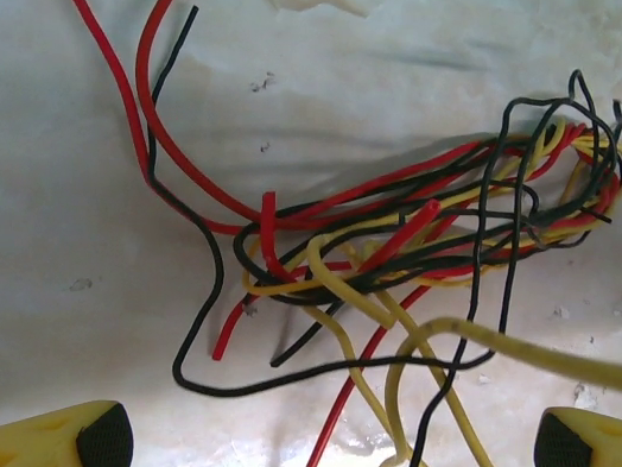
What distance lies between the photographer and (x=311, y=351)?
158mm

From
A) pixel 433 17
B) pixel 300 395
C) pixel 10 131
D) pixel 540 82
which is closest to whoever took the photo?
pixel 10 131

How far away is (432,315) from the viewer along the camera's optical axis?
7.02 inches

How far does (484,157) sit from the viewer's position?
0.618 feet

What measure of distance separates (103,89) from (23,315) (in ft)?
0.220

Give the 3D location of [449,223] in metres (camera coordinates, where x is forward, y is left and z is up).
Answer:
(0.180, -0.054, 0.004)

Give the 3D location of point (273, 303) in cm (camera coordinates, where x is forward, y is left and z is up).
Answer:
(15.4, 1.2, -2.3)

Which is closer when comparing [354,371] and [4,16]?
[4,16]

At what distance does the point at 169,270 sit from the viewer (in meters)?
0.142

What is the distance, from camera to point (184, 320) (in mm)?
143

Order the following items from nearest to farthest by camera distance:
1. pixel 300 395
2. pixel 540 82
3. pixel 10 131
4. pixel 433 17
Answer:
pixel 10 131
pixel 300 395
pixel 433 17
pixel 540 82

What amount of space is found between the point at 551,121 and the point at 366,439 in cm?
16.0

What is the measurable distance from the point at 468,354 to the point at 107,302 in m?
0.134

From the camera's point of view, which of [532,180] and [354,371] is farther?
[532,180]

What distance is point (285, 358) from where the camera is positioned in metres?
0.153

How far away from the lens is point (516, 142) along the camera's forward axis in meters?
0.193

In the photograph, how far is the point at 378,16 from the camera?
0.583 ft

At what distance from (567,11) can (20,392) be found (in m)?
0.266

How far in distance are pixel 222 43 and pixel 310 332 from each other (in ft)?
0.323

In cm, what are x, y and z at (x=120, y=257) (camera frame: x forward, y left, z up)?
(13.8, 5.5, -0.7)

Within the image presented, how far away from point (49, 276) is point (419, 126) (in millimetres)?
136

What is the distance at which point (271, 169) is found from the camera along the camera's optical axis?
0.516ft
